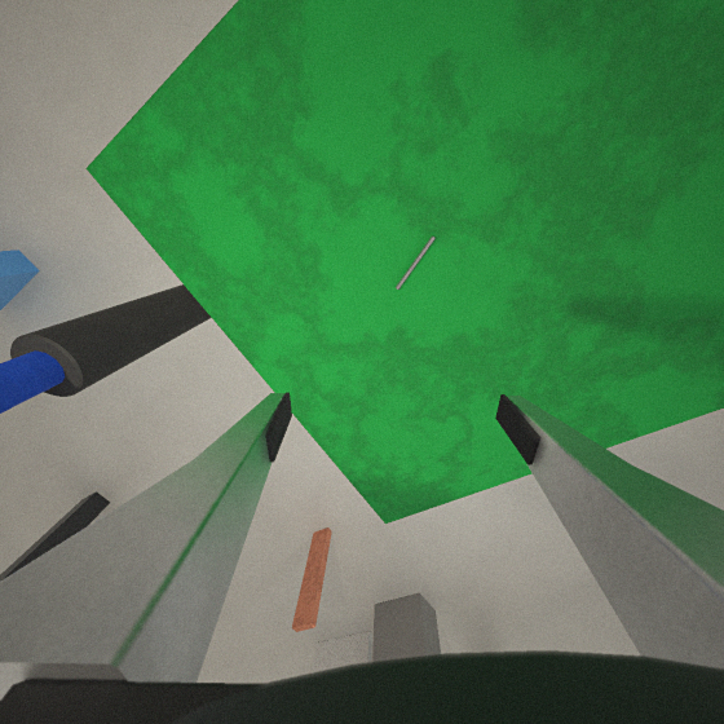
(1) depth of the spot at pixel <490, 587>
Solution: Depth: 190.1 cm.
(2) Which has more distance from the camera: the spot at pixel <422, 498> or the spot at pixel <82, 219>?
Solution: Farther: the spot at pixel <82, 219>
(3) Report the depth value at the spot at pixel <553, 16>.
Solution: The depth is 22.6 cm.
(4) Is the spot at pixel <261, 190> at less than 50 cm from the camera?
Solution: yes
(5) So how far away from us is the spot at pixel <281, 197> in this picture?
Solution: 29.2 cm.
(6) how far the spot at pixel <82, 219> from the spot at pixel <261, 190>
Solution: Around 128.9 cm, point to point.
